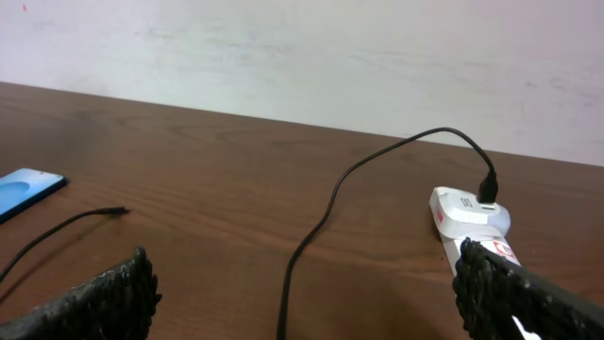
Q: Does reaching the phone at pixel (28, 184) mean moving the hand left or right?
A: Left, judging by the image.
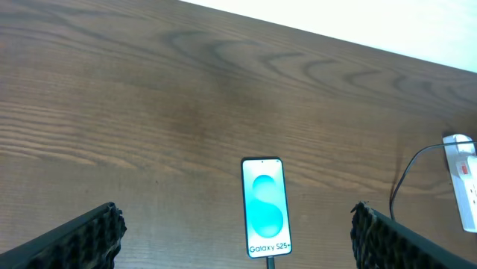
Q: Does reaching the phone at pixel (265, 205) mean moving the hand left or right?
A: Right, judging by the image.
